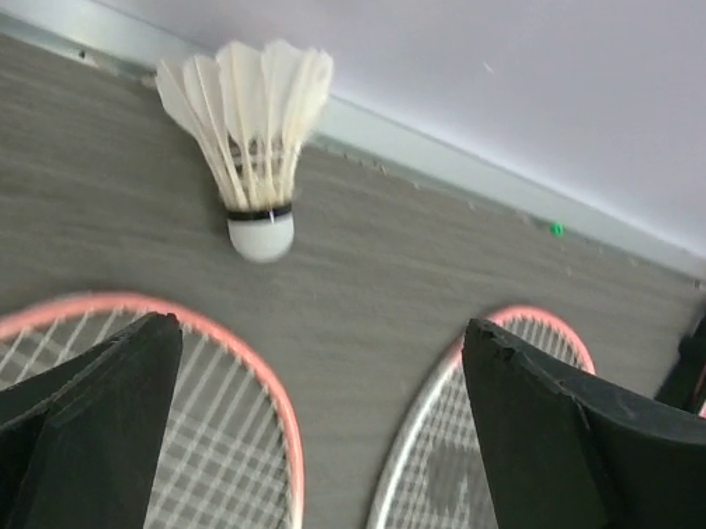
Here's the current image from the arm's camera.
The spot at (x=31, y=58) from the spot at (x=609, y=185), distance in inches? Roughly is fine. Say it as you would aloud. thirteen inches
Work out how far the spot at (x=258, y=496) is from the camera's viewpoint. In inches, please. Roughly is fine. Say it as you would aloud. nine inches
What depth does the camera see the spot at (x=691, y=100) at in inches? Roughly is fine. Say it as you would aloud. ten inches
What's the range from the camera to the spot at (x=31, y=58) in inches? Roughly is fine. Say it as you would aloud. seven inches
Who's farther from the camera here, the spot at (x=681, y=126) or the spot at (x=164, y=505)? the spot at (x=681, y=126)
Is it the case that the spot at (x=609, y=185) lies farther from the camera than the spot at (x=469, y=17)? Return a boolean. true
How far off is the spot at (x=469, y=17) from the spot at (x=691, y=100) in inches? Roughly is fine. Say it as you would aloud. five inches
